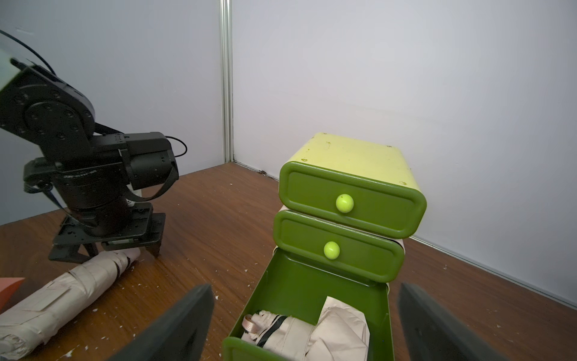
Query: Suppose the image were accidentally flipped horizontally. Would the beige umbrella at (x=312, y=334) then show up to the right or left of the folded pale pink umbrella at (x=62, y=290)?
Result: left
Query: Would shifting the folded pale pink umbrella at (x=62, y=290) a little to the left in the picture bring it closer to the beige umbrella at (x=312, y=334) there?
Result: no
